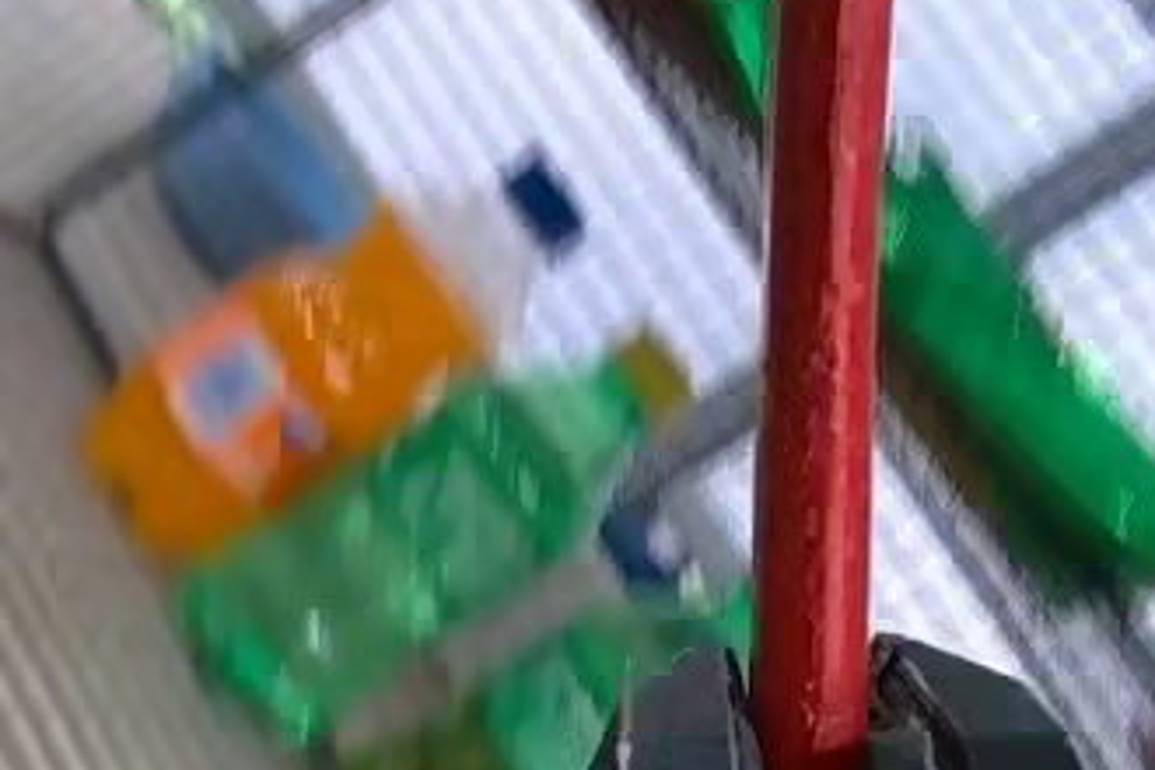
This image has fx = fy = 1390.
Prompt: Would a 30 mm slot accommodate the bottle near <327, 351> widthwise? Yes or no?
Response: no

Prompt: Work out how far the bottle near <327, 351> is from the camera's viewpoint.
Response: Close to 40.2 cm.

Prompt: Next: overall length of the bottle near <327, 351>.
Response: Approximately 16.6 cm.

